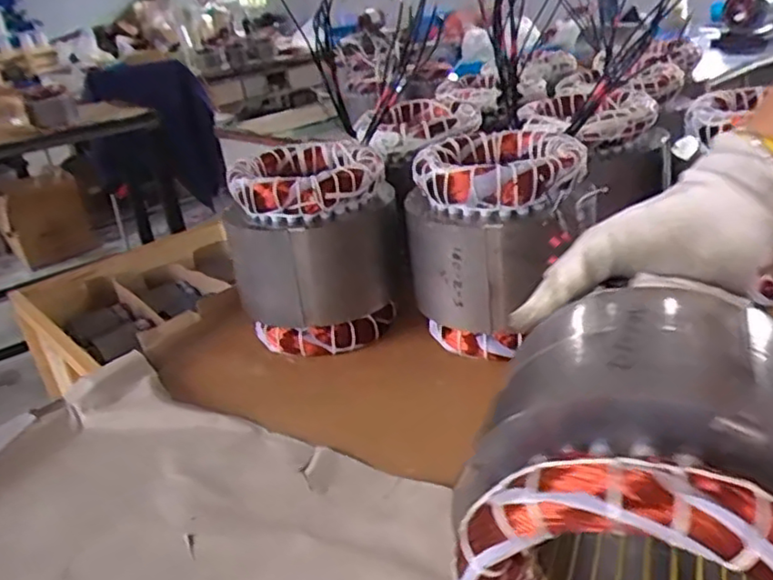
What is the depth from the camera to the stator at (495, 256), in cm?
54.7
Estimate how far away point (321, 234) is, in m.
0.534
